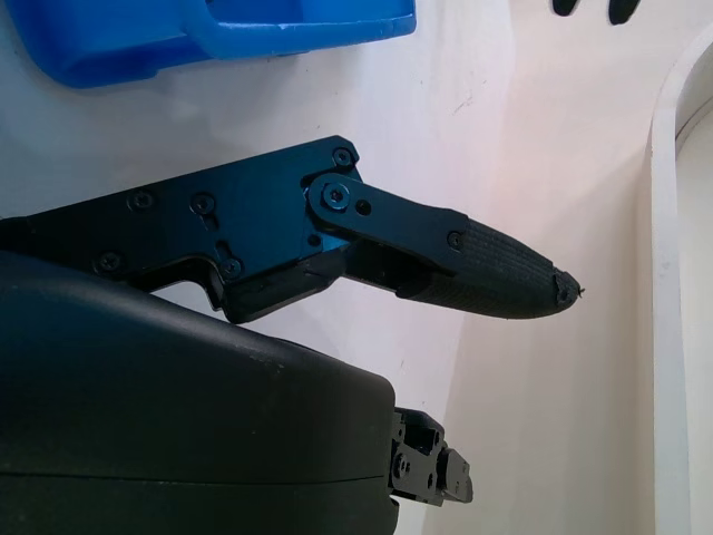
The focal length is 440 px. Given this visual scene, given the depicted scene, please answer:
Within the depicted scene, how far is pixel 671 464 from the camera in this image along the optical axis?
56.5cm

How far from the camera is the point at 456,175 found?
1.808 feet

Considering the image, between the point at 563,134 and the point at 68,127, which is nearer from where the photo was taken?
the point at 68,127

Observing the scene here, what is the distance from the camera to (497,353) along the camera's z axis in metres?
0.865

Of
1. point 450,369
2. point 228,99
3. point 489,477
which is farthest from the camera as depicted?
point 489,477

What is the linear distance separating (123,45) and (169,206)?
0.266ft

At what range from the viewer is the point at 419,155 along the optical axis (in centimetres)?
43.5

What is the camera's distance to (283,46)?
139 mm

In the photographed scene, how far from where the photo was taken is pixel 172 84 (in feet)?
0.601

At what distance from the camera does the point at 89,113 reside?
155mm

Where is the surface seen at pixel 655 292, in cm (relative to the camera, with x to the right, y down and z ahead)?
(41.8, 3.4, 62.6)

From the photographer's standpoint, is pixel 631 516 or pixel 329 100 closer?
pixel 329 100

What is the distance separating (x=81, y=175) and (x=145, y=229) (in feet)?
0.340

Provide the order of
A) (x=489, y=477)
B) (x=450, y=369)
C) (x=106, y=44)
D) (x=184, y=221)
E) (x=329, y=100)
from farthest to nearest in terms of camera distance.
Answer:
1. (x=489, y=477)
2. (x=450, y=369)
3. (x=329, y=100)
4. (x=106, y=44)
5. (x=184, y=221)

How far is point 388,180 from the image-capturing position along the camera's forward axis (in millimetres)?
375

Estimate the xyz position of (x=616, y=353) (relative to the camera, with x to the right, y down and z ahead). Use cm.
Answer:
(46.5, 15.8, 80.5)

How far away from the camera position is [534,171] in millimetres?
965

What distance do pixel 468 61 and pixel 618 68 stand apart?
1.989 feet

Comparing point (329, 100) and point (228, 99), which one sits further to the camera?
point (329, 100)

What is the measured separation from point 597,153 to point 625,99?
139 millimetres

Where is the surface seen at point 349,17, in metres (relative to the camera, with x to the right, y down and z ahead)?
(-0.009, -0.134, 0.232)

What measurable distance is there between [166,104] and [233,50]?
0.267ft

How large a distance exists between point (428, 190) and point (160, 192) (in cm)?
40.6
